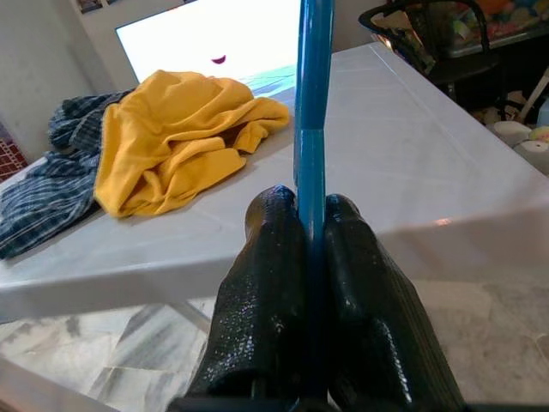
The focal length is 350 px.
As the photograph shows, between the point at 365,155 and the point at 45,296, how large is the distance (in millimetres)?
318

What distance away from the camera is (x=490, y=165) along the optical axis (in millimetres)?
258

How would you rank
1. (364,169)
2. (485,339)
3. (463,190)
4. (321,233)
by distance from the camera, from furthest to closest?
(485,339)
(364,169)
(463,190)
(321,233)

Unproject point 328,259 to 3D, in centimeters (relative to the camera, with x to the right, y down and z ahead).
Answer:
(1.1, 1.2, 7.1)

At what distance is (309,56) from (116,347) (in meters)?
1.448

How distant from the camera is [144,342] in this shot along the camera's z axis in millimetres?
1262

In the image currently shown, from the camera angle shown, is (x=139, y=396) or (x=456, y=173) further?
(x=139, y=396)

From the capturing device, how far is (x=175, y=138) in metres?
0.377

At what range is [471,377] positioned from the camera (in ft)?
2.793

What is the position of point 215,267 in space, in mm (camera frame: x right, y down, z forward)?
(-45, 51, 270)

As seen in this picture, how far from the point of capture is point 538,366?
833 millimetres

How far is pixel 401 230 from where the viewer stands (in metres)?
0.239

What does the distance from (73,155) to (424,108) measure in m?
0.487

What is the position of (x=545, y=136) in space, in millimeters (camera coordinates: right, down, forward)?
(1107, -268, 1405)

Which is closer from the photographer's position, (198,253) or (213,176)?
(198,253)

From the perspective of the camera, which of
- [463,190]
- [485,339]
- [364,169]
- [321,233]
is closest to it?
[321,233]

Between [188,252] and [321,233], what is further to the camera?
[188,252]

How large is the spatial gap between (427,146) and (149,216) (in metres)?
0.274

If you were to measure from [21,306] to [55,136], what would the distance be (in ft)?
0.983

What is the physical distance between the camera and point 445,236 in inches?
9.18

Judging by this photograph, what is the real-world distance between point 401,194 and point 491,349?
87.7 centimetres

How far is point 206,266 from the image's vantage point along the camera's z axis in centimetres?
27.1

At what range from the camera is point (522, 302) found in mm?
970
